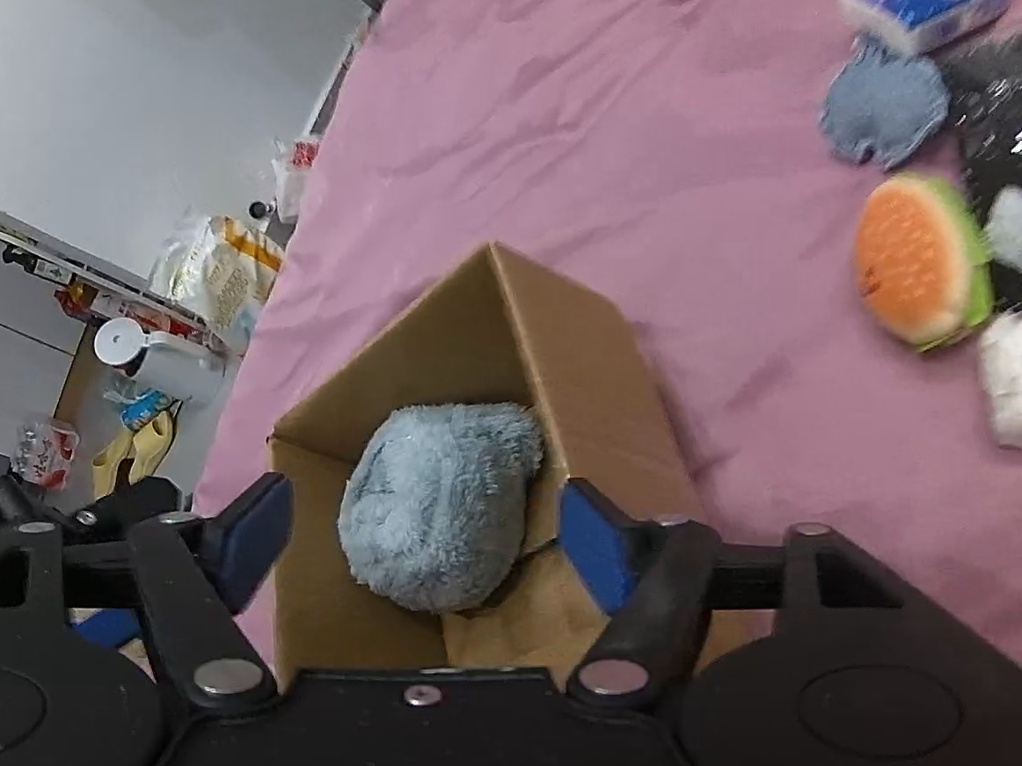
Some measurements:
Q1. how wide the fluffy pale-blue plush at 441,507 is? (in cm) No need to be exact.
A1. 8 cm

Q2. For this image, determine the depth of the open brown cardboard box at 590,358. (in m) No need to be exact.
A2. 0.22 m

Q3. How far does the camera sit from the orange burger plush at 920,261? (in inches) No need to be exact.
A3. 7 in

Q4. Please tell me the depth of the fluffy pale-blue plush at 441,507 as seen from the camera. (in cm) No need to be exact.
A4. 24 cm

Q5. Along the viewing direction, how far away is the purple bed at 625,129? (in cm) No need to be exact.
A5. 33 cm

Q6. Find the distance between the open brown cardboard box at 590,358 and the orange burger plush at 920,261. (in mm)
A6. 121 mm

